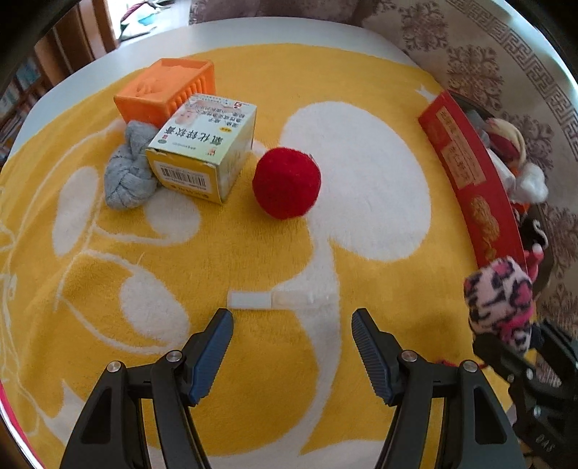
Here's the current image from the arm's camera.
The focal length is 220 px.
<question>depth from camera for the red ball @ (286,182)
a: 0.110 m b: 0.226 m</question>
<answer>a</answer>
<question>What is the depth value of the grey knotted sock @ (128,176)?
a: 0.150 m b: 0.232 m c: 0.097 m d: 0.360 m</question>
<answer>c</answer>
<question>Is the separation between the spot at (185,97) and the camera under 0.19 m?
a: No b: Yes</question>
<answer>b</answer>
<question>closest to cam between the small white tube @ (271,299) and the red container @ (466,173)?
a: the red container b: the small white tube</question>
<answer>b</answer>
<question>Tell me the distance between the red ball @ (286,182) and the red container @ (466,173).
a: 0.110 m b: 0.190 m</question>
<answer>b</answer>
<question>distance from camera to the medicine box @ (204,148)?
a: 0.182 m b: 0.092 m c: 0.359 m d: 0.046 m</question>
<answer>b</answer>
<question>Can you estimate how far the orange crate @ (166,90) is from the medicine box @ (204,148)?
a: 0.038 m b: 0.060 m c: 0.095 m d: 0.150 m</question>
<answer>b</answer>
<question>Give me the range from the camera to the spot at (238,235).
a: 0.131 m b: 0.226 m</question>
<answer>a</answer>
